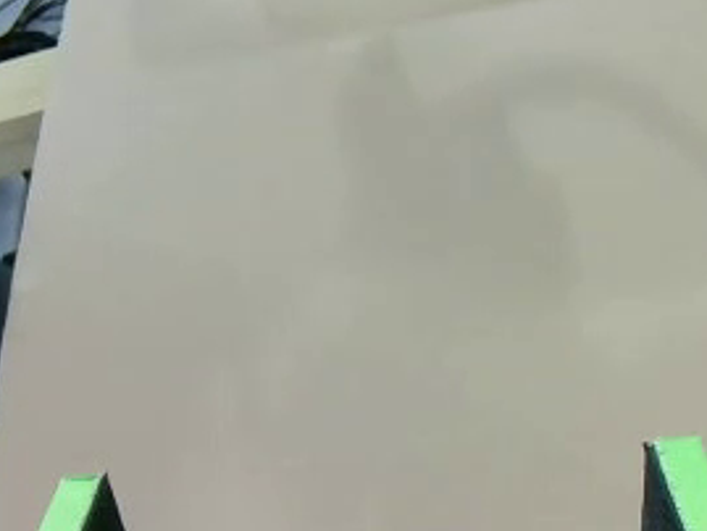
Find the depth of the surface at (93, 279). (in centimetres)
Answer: 56
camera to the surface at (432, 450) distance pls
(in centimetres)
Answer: 46
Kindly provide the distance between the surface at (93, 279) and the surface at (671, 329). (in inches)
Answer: 13
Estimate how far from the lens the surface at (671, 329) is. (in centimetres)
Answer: 46
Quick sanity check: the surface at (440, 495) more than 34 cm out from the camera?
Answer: yes
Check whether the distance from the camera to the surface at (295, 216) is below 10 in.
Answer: no
